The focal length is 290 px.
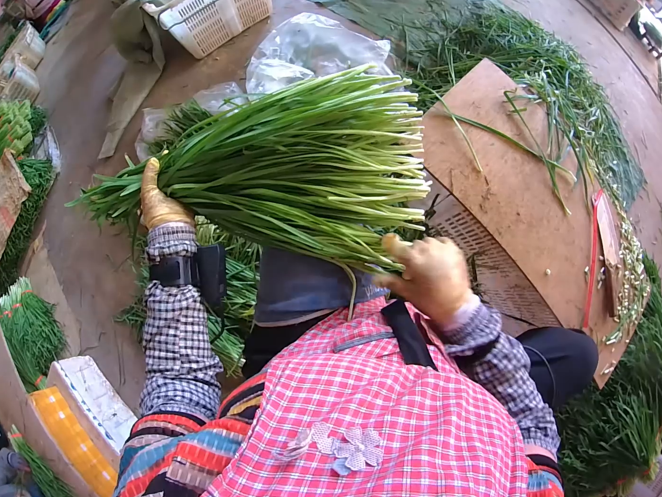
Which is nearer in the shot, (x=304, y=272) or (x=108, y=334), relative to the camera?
(x=304, y=272)

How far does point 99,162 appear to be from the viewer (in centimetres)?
90.9

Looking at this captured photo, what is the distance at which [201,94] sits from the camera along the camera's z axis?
812 millimetres

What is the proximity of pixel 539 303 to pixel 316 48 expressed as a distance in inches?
42.23

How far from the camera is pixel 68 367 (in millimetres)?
686

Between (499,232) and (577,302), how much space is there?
25.8 cm

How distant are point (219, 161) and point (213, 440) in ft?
1.053

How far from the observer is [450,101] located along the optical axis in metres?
0.472

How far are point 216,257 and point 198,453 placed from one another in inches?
9.32

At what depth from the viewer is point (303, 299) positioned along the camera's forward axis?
15.96 inches

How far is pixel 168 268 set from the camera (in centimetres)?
32.4

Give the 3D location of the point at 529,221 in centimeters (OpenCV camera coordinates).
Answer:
(37.0, -5.4, 45.0)

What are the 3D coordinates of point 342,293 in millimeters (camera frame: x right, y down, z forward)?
(16, 64, 410)

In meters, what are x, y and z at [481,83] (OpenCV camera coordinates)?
(0.308, -0.344, 0.470)

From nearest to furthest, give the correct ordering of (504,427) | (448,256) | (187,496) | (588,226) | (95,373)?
1. (187,496)
2. (504,427)
3. (448,256)
4. (588,226)
5. (95,373)

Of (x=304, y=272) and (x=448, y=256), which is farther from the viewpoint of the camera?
(x=304, y=272)

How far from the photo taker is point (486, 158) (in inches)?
18.37

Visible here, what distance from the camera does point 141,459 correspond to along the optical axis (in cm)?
13.9

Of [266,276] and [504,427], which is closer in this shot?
[504,427]

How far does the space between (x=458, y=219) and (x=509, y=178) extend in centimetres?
14.8

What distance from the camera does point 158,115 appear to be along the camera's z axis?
85.5 cm

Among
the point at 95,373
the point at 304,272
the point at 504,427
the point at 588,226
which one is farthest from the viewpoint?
the point at 95,373

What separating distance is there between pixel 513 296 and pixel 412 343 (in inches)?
17.29
